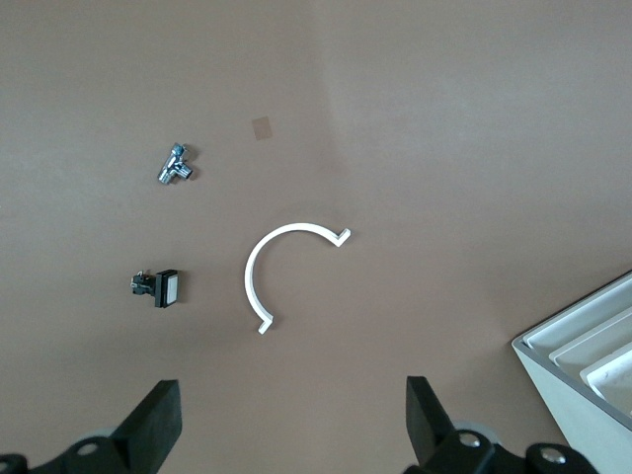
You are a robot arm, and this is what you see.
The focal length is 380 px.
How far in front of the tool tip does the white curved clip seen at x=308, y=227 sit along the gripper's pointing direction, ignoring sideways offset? Approximately 15.5 in.
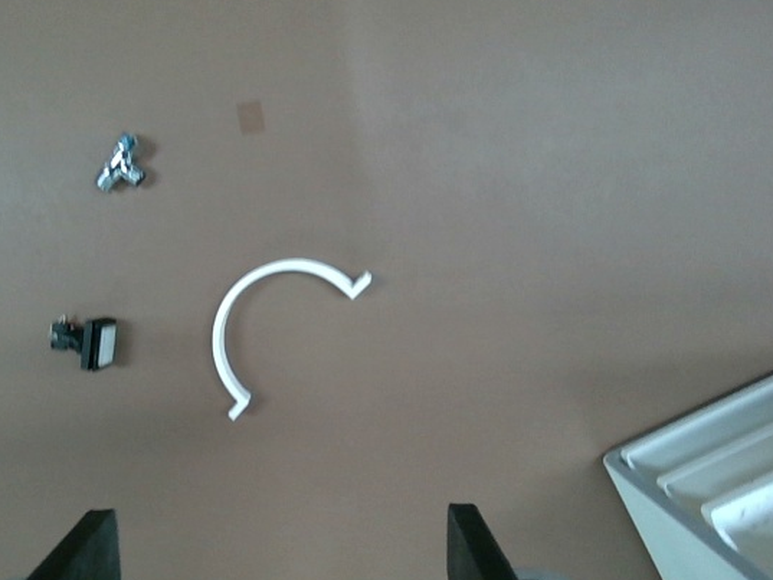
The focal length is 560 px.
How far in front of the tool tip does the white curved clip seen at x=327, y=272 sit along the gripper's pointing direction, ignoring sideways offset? Approximately 15.2 in.
